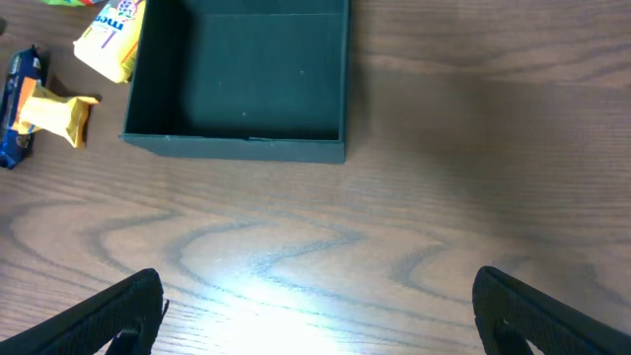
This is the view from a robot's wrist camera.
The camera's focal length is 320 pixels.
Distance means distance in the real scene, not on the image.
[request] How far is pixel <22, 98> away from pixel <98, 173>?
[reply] 11.2 cm.
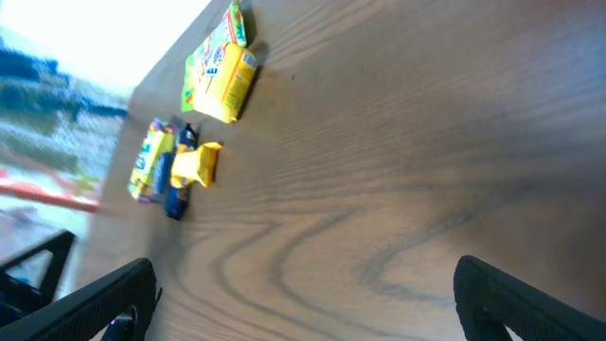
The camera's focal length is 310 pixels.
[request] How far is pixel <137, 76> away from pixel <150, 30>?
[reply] 20.8 cm.
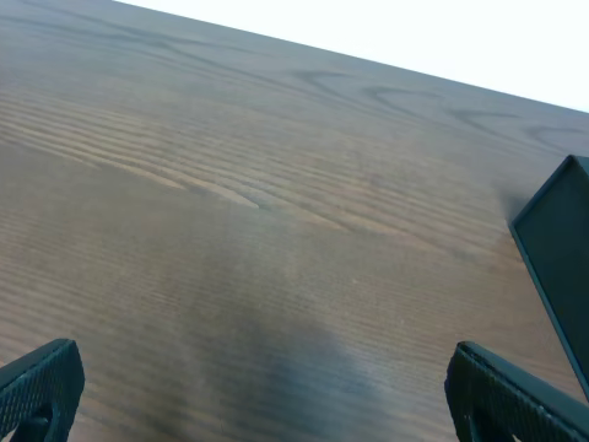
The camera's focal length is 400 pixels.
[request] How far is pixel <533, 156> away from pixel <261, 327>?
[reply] 39.0 cm.
